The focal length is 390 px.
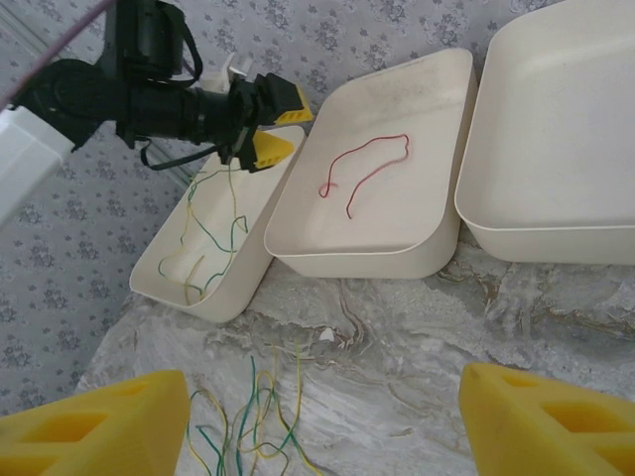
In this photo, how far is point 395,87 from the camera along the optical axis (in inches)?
25.67

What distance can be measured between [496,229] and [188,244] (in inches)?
22.85

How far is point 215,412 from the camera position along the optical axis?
0.507 m

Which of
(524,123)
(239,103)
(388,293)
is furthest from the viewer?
(524,123)

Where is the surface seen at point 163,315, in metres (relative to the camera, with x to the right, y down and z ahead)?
(-0.281, 0.140, 0.698)

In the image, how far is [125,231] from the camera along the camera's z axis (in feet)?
2.927

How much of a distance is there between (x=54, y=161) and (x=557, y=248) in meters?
0.450

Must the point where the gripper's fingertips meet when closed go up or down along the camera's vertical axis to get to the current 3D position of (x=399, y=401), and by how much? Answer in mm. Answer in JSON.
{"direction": "down", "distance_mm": 130}

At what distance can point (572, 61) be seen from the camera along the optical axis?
0.522 meters

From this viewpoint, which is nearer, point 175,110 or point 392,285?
point 175,110

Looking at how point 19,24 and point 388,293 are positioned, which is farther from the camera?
point 19,24

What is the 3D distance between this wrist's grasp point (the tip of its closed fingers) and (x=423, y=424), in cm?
32.3

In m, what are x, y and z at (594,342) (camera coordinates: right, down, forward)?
(0.239, 0.090, 0.332)

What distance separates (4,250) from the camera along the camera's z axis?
0.700 m

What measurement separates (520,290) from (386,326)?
0.485ft

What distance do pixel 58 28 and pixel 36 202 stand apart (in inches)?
13.48

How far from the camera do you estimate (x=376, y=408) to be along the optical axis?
39.9 cm

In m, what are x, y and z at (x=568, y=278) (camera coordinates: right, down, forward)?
(0.243, 0.039, 0.374)

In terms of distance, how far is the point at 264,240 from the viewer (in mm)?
532

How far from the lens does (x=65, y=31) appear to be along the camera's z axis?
0.746 meters

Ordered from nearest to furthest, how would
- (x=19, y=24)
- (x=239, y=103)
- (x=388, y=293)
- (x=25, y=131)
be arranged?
(x=25, y=131)
(x=239, y=103)
(x=388, y=293)
(x=19, y=24)

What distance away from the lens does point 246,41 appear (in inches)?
26.23

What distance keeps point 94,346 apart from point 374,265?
0.680 metres

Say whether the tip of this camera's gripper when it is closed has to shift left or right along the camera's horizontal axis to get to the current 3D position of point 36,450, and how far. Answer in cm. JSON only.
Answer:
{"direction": "left", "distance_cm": 4.5}

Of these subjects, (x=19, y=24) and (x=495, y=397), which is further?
(x=19, y=24)

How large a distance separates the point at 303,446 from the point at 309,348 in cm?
11.3

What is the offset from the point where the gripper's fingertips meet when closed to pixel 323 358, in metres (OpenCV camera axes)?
(0.005, 0.110, 0.375)
